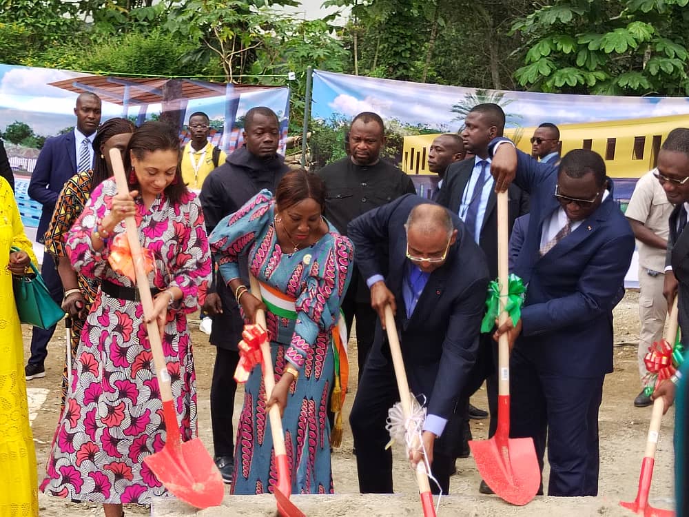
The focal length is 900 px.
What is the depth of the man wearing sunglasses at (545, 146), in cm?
757.8
